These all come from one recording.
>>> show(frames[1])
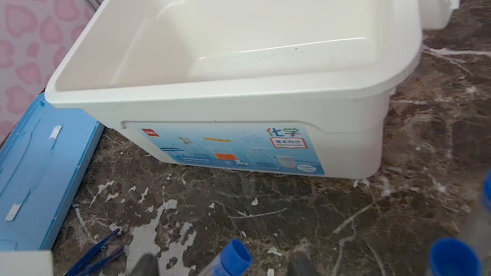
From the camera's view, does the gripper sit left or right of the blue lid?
Left.

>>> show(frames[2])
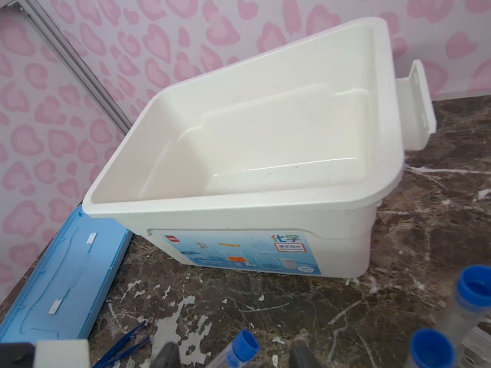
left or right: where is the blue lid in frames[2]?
Right.

